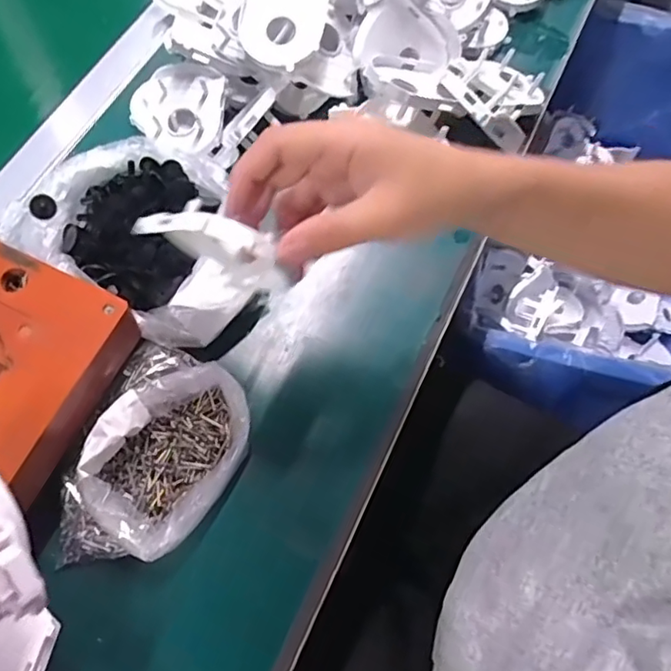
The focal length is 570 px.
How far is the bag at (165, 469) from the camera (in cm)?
36.4
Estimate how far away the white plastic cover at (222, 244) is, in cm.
27.8
